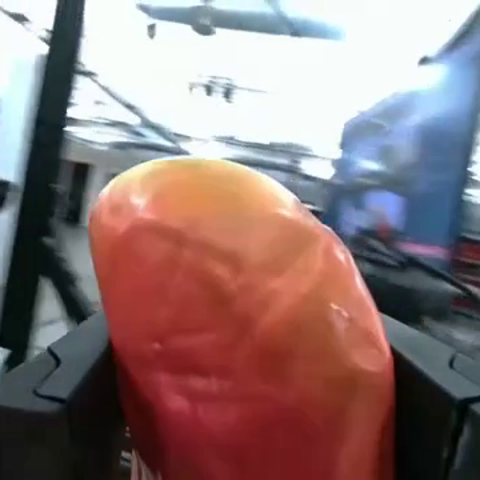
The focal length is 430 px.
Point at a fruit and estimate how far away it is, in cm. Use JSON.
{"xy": [235, 320], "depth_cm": 7.3}
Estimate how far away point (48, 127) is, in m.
0.47
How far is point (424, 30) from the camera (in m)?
3.36
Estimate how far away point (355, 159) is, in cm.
117.6
